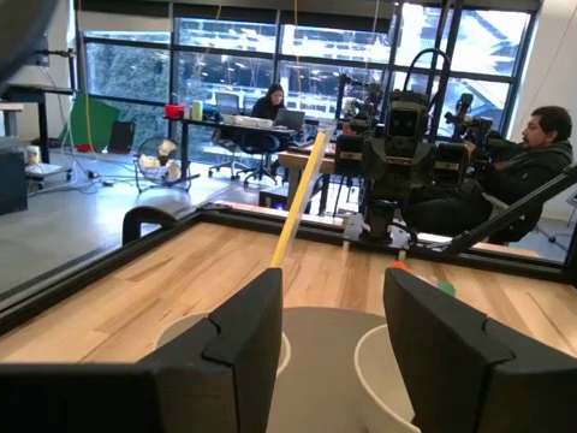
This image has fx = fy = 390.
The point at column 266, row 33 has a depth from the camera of 4.349 metres.
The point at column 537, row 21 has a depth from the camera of 3.591 metres.
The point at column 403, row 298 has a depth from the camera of 0.090 metres.
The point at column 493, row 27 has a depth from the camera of 3.805 metres.
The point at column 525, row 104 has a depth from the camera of 3.691 metres.
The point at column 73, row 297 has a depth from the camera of 0.487 metres.
